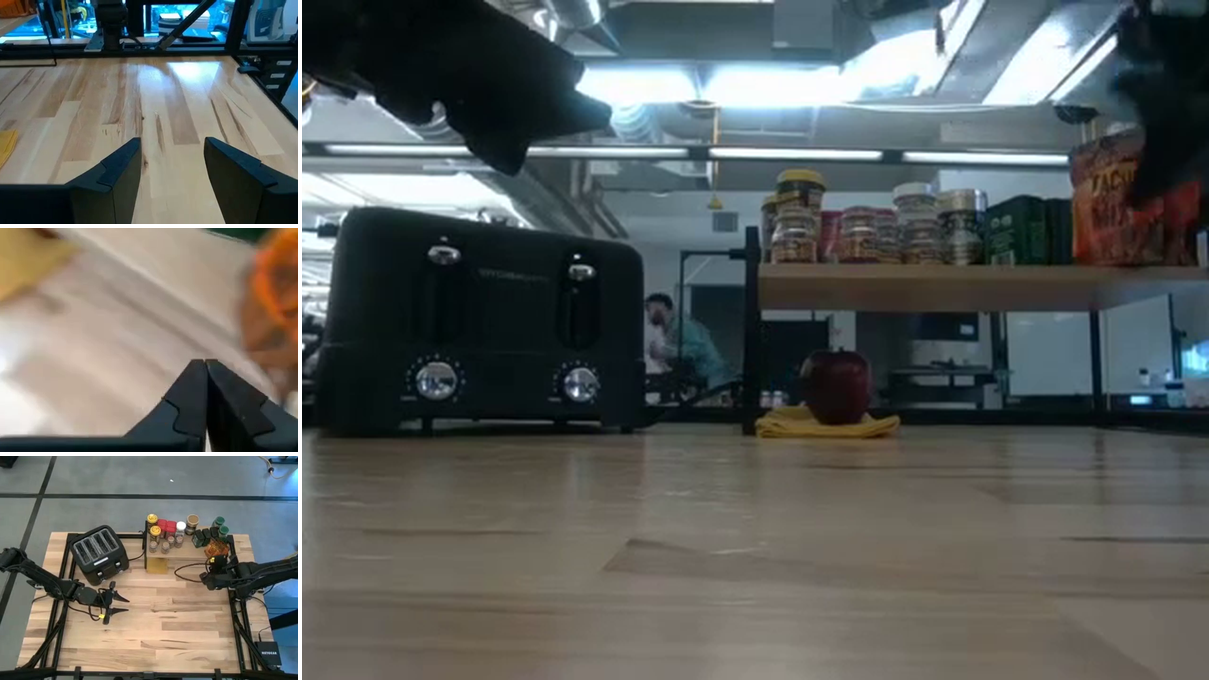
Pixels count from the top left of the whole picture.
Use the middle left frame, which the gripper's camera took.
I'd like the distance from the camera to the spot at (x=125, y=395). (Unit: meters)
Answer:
0.290 m.
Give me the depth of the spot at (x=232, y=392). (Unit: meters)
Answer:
0.075 m.
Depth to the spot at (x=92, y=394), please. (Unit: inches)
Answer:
11.3 in.
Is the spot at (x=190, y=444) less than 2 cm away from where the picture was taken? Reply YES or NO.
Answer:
NO.
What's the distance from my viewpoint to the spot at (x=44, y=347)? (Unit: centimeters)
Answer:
29.8 cm.
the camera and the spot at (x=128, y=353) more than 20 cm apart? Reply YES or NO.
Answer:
YES.
